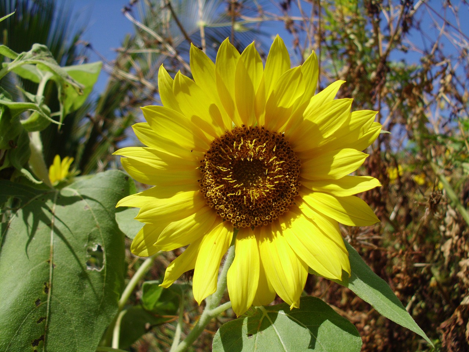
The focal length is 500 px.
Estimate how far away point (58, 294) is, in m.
0.24
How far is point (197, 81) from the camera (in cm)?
22.9
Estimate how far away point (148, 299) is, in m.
0.32
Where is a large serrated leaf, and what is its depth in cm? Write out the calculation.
Location: (377, 293)
Edges: (345, 241), (431, 345)
Span in the image = √((431 - 345)² + (345 - 241)²) = 135 px
Actual span ≈ 5.7 cm
Depth = focal length × actual span / span in the image = 500 × 5.7 / 135 = 21.1 cm
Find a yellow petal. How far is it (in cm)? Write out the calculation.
Location: (243, 271)
Edges: (239, 316), (248, 227)
Span in the image = √((248 - 239)² + (316 - 227)²) = 89 px
Actual span ≈ 3.9 cm
Depth = focal length × actual span / span in the image = 500 × 3.9 / 89 = 21.9 cm
